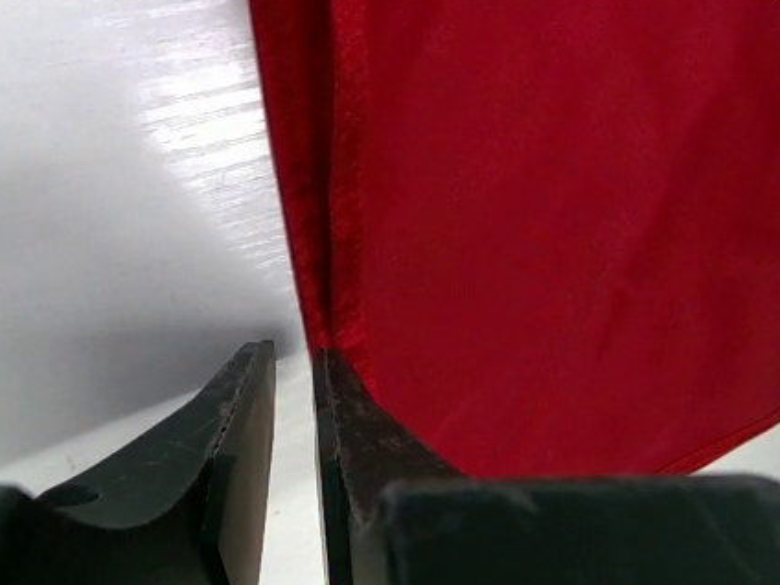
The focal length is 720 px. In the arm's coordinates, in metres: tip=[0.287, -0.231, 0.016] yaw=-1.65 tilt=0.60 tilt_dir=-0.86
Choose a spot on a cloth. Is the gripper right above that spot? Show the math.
Cloth: at (582, 67)
Where the gripper would land: (277, 339)
Gap right in the image ≈ 0.072 m
Gap up in the image ≈ 0.052 m
Image right, in the arm's axes = (cos(yaw), sin(yaw)) = (cos(-1.65), sin(-1.65)) = (-0.079, -0.997)
Image up, in the arm's axes = (-sin(yaw), cos(yaw)) = (0.997, -0.079)
Move = gap right · image right + gap up · image up = 0.072 · (-0.079, -0.997) + 0.052 · (0.997, -0.079) = (0.046, -0.076) m
Target = tip + move = (0.287, -0.231) + (0.046, -0.076) = (0.333, -0.307) m
Distance to move = √(0.046² + (-0.076)²) = 0.089 m
Lined up (within 0.02 m)? 0.089 ≥ 0.02, so no
